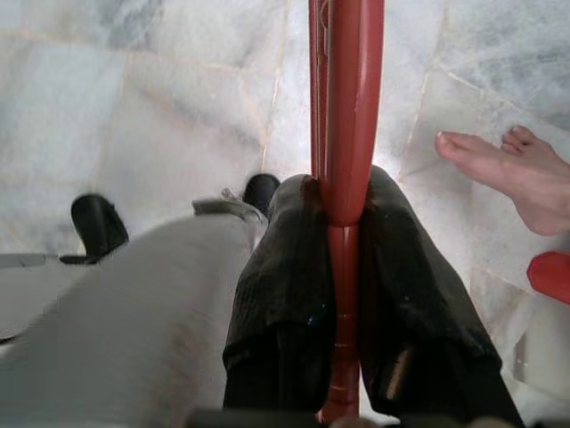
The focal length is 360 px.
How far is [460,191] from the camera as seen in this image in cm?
67.7

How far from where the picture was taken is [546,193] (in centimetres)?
48.8

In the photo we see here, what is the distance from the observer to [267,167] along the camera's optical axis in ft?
2.110

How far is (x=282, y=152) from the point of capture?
644mm

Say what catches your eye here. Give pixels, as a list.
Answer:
- red hanger [348,107]

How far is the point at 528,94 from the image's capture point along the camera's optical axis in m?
0.687

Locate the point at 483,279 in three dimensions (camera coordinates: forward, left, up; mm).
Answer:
(696, -393, -143)

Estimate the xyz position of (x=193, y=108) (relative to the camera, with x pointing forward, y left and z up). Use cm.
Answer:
(62.9, 15.9, 17.4)

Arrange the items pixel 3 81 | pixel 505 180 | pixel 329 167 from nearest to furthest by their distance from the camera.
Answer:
pixel 329 167, pixel 505 180, pixel 3 81

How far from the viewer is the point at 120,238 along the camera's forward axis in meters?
0.617

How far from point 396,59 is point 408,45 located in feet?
0.112

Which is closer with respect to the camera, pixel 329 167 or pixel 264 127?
pixel 329 167

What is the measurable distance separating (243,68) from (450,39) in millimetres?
388

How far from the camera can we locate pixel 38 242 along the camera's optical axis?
622mm

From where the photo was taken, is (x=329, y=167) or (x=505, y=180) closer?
(x=329, y=167)

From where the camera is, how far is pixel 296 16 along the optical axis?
63.0 centimetres

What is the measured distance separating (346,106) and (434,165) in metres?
0.663
